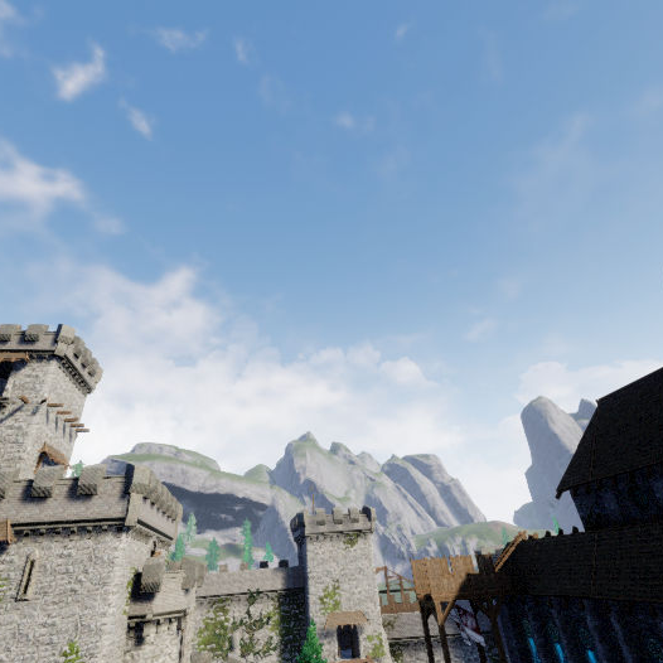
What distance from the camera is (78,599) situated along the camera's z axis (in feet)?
88.8

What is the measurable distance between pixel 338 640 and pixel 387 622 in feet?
24.8

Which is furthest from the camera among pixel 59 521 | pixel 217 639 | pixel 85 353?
pixel 217 639

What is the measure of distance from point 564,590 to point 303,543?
41.5 meters

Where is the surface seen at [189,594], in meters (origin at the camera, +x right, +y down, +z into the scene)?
(-11.88, 21.50, 34.64)

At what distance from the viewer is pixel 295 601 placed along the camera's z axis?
59.2m

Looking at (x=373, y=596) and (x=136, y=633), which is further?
(x=373, y=596)

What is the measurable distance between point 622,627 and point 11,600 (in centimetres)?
3591

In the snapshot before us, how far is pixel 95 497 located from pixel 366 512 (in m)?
43.2

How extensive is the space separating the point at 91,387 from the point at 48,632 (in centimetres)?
2727

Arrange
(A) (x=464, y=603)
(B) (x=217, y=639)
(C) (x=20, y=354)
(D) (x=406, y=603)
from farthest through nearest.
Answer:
(D) (x=406, y=603)
(B) (x=217, y=639)
(C) (x=20, y=354)
(A) (x=464, y=603)

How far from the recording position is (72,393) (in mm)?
43746

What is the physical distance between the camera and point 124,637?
29.8 m

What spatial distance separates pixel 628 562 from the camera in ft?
77.0

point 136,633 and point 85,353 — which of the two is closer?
point 136,633

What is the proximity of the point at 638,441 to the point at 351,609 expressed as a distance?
154ft

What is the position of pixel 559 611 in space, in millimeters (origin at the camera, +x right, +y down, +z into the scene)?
(14250, 17532, 27557)

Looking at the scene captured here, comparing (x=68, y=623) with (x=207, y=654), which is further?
(x=207, y=654)

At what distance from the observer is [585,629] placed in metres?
26.0

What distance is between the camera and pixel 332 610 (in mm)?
57019

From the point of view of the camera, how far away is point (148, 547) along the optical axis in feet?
118

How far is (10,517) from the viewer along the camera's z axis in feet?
92.0

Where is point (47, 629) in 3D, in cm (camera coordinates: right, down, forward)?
(-1793, 1852, 2606)
